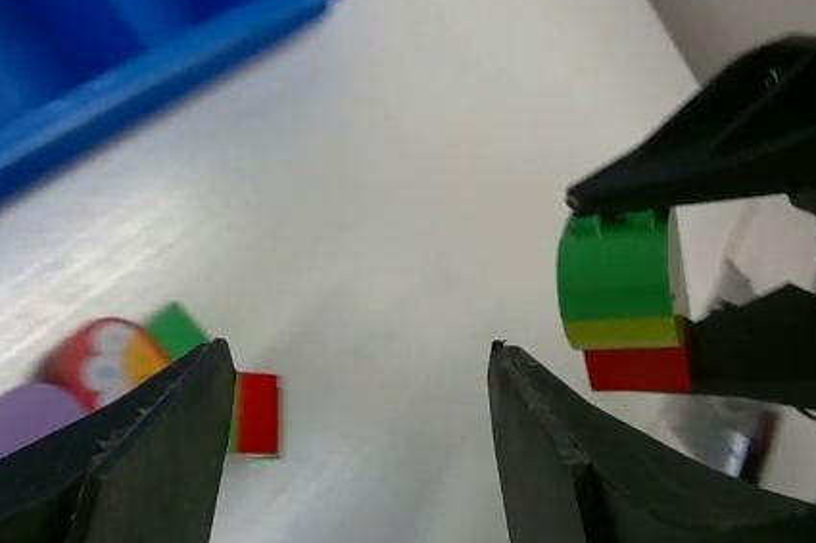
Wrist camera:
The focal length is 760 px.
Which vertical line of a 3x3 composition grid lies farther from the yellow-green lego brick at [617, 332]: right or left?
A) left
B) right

A

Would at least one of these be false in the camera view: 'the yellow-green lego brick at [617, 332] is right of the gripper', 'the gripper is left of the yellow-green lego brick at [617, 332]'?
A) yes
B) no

B

